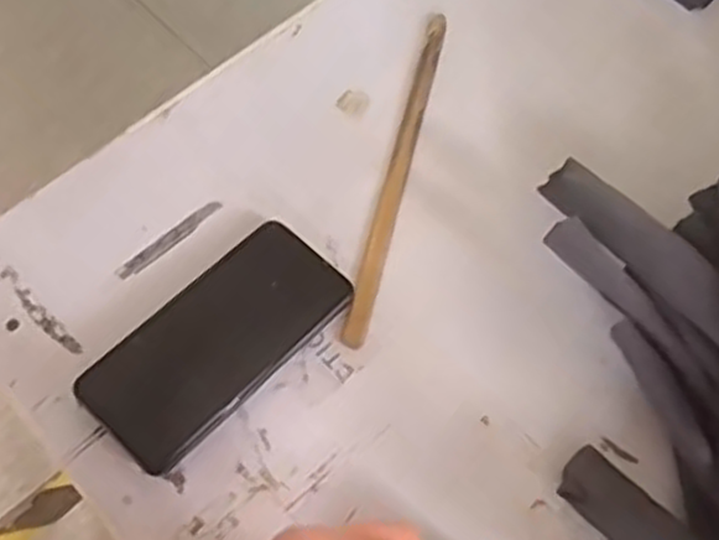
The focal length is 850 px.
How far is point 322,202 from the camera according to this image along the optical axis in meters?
0.573

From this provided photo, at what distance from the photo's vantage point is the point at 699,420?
46.2cm

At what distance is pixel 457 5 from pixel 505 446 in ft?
1.103

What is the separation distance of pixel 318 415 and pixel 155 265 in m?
0.147

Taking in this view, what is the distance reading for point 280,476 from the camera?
0.495 metres

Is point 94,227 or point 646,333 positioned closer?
point 646,333

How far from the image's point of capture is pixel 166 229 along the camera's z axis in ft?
1.844

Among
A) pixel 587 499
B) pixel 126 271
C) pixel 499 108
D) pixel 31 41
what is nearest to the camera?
pixel 587 499

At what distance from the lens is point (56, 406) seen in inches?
20.04

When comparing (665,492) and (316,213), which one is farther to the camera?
(316,213)

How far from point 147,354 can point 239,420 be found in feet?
0.225

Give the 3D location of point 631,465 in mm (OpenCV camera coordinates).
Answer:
(159, 114, 497)

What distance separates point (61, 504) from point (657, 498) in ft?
3.290

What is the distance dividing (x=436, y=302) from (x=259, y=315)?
11.2 centimetres

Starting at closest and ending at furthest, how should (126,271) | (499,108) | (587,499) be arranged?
1. (587,499)
2. (126,271)
3. (499,108)

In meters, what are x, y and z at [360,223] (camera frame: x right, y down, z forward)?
(0.001, -0.031, 0.566)

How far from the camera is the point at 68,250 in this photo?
55.7 centimetres

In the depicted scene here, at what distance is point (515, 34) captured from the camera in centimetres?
64.2

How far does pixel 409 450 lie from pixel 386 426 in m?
0.019

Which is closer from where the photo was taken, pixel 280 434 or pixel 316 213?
pixel 280 434

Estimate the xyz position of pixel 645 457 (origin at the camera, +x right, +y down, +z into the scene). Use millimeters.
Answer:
(167, 109, 497)

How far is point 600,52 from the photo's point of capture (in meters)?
0.638

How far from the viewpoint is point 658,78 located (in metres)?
0.627
